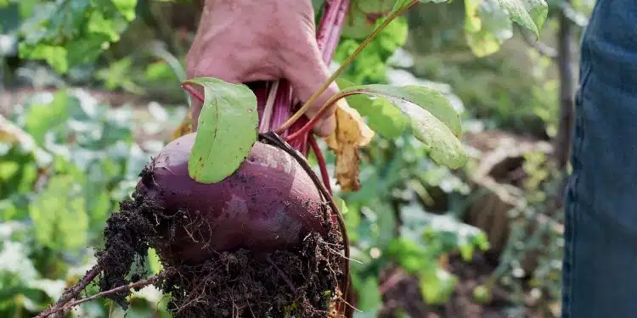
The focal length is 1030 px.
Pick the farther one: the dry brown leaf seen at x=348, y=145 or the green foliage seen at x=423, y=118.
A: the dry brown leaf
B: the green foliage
A
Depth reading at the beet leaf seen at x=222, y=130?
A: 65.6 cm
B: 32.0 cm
A
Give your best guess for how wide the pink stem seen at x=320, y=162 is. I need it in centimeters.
0.5 cm
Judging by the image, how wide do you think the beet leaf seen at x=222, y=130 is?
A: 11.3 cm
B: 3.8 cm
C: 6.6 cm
B
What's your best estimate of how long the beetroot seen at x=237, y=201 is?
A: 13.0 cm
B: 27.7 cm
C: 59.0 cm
A
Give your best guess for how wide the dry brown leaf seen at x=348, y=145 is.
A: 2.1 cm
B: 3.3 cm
B
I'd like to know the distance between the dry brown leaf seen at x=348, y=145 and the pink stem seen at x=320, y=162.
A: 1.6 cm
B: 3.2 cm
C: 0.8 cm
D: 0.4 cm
B
